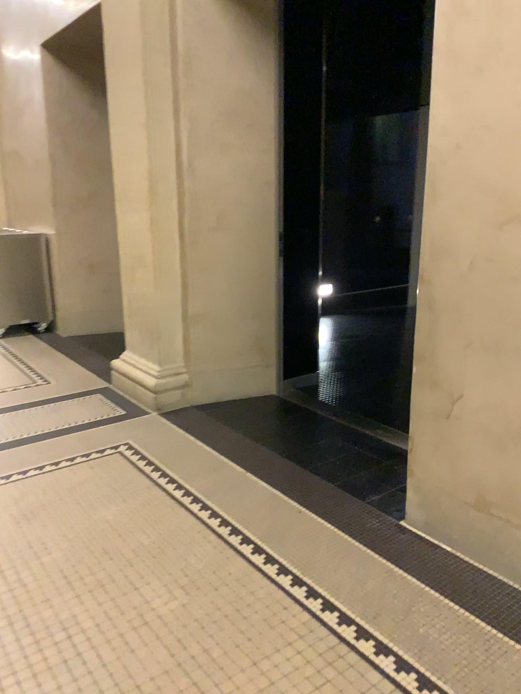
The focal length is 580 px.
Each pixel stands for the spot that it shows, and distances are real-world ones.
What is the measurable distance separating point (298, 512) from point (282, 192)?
213 centimetres

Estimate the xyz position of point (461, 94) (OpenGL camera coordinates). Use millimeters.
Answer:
(672, 815, -1916)

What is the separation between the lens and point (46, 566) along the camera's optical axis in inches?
84.6

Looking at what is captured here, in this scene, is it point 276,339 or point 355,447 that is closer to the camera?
point 355,447

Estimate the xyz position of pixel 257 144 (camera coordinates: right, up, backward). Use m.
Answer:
(-0.01, 1.24, -3.63)

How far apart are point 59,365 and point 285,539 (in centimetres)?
293

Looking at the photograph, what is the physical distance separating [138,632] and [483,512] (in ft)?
4.16

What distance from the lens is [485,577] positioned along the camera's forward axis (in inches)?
81.2

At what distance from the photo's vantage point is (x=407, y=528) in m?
2.36

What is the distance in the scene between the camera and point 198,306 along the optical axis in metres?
3.71

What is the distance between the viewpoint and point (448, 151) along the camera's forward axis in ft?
6.53

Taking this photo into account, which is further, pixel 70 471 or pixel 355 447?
pixel 355 447

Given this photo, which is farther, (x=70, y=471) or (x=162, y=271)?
(x=162, y=271)

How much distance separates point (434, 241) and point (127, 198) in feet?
7.40

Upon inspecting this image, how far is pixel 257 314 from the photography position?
3889 millimetres

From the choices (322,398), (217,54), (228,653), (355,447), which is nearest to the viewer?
(228,653)

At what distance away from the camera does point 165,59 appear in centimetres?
336

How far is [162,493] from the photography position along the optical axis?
2.67m

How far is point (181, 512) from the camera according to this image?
251cm

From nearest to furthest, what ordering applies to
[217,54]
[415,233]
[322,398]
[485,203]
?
[485,203]
[415,233]
[217,54]
[322,398]

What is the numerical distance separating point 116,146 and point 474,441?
9.25ft

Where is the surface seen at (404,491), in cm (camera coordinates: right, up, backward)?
(64, -67, -255)

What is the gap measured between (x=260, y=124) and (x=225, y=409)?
5.98ft
